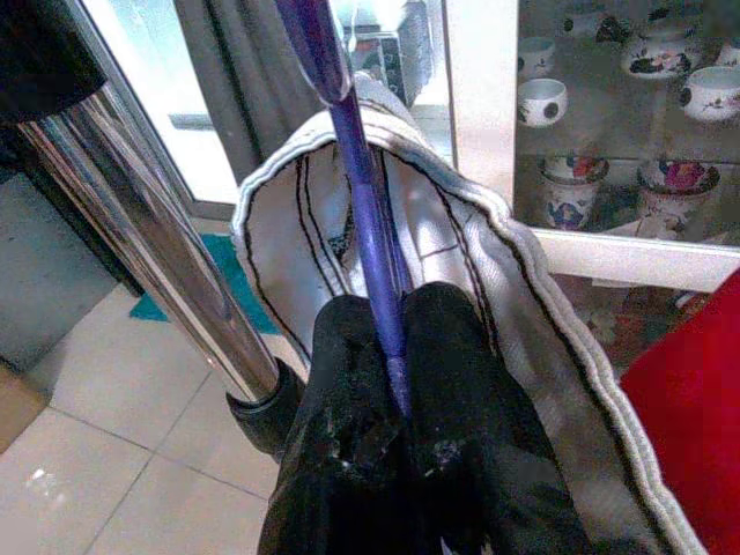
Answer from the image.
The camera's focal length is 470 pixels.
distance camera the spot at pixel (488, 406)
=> 0.061 m.
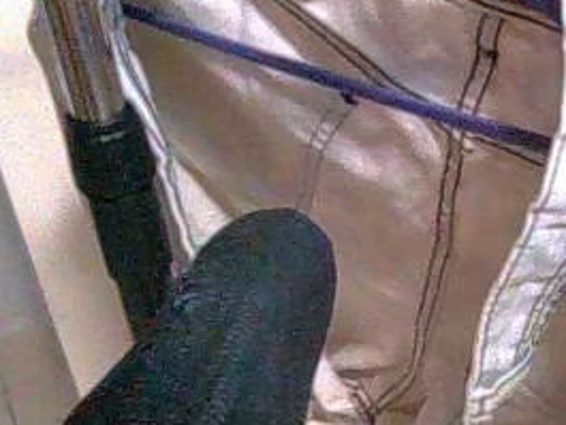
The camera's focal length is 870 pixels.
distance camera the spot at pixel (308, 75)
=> 0.332 m.
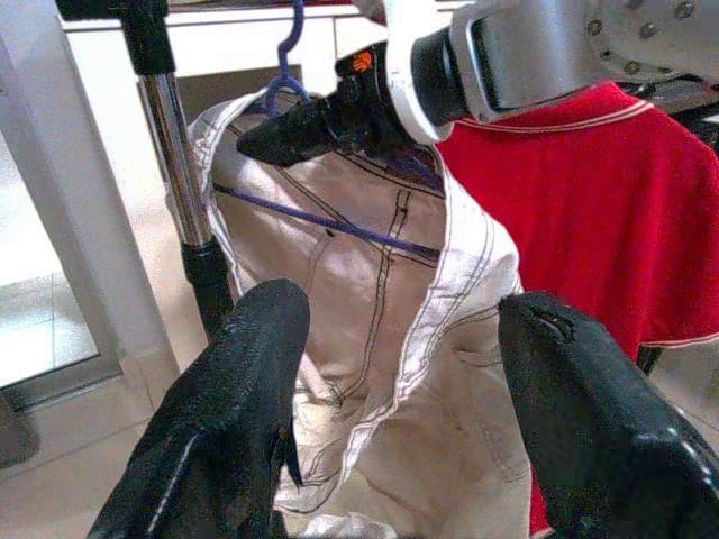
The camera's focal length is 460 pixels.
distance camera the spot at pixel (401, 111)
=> 0.234 m.
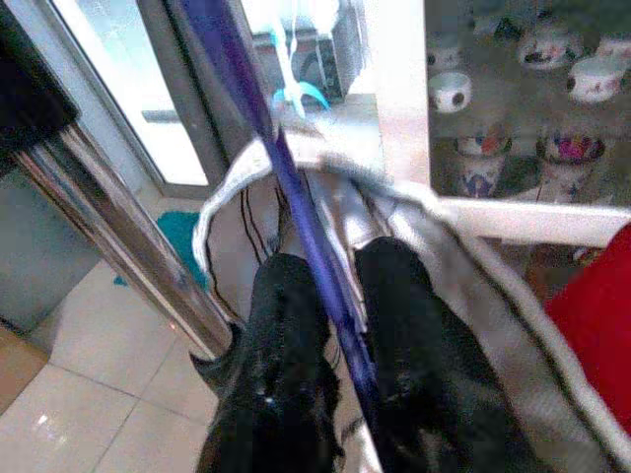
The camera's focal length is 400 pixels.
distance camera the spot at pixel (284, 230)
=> 0.130 m.
